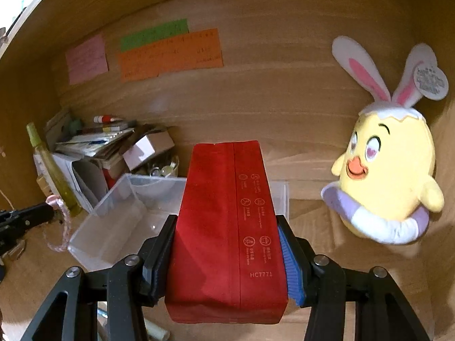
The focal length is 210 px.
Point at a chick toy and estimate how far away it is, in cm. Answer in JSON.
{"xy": [384, 194], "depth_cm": 17.6}
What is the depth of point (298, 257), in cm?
7.6
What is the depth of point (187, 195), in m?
0.119
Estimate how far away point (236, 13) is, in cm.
24.3
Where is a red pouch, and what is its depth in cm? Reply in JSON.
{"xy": [227, 274], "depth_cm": 8.0}
